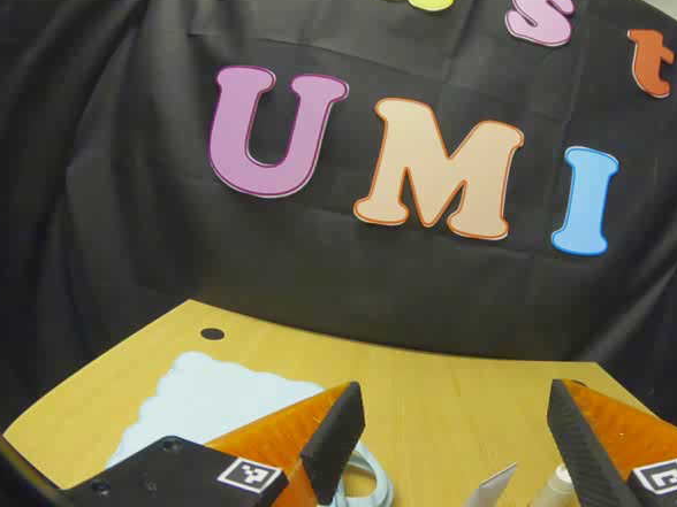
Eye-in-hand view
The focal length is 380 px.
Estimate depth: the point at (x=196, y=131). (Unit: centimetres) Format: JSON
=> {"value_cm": 74}
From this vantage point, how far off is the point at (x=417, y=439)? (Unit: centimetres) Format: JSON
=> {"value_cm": 51}
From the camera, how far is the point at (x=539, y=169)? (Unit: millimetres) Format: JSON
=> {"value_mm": 688}
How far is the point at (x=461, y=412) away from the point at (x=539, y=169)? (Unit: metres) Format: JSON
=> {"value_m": 0.60}
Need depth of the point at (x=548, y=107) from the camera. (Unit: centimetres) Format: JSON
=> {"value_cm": 65}
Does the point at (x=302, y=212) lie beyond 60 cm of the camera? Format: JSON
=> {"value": true}
